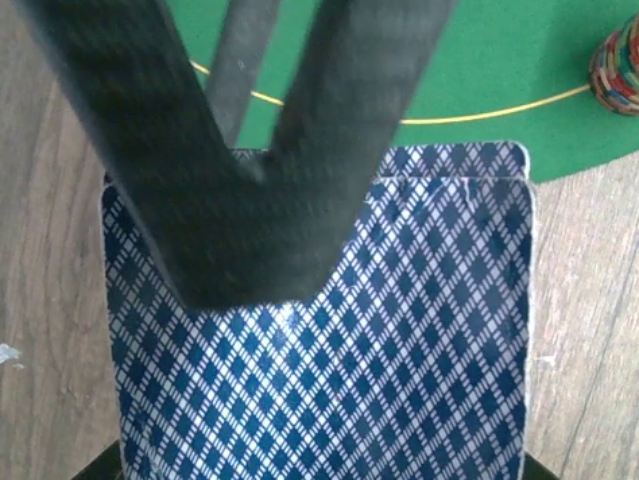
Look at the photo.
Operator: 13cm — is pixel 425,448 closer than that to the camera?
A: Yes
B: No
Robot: A
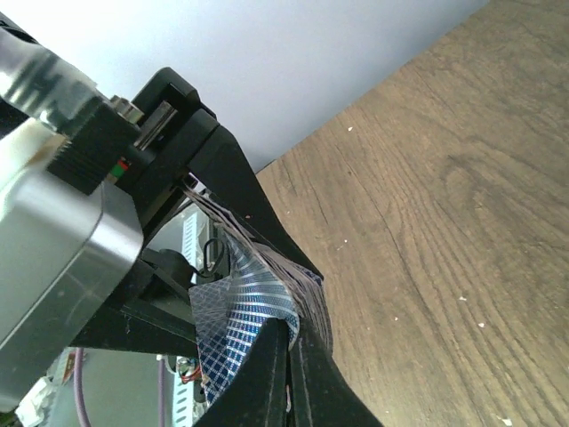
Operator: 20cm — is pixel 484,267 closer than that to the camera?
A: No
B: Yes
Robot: A
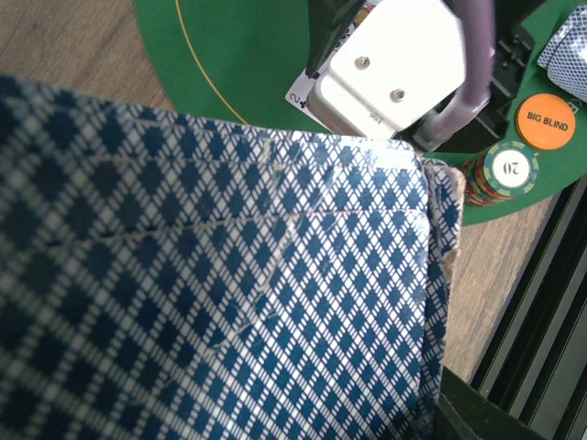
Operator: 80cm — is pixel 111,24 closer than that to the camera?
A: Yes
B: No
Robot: A
